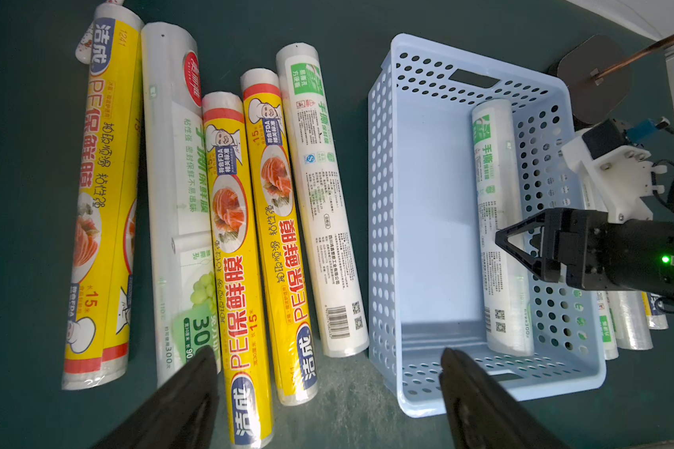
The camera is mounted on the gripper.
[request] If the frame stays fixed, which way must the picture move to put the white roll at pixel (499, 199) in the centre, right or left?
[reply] left
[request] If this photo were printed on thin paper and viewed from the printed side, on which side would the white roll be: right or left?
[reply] right
